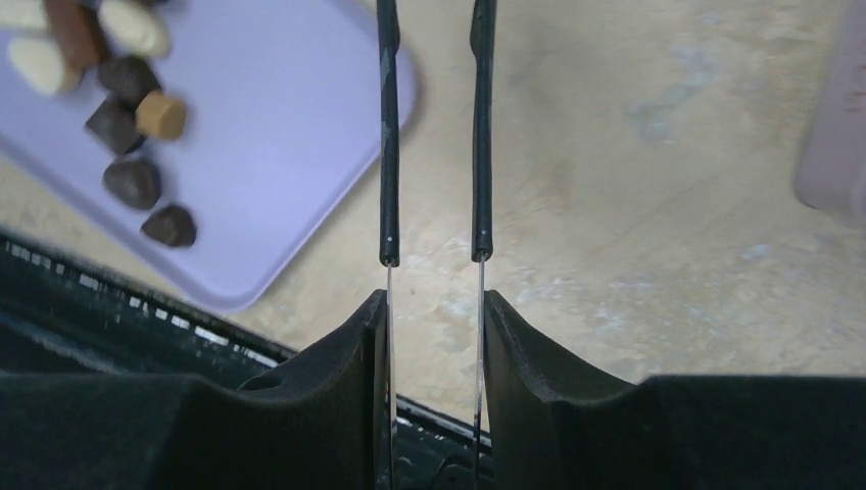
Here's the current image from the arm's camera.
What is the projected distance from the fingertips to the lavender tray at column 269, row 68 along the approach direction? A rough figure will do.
17 cm
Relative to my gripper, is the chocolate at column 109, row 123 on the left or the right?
left
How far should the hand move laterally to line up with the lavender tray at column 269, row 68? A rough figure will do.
left 10 cm
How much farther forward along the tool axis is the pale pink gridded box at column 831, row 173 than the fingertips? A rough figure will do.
10 cm
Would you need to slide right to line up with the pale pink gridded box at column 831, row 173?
yep
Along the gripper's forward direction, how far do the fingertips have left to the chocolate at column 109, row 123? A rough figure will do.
14 cm
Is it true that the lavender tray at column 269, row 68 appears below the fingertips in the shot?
nope
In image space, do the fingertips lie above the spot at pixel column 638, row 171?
nope
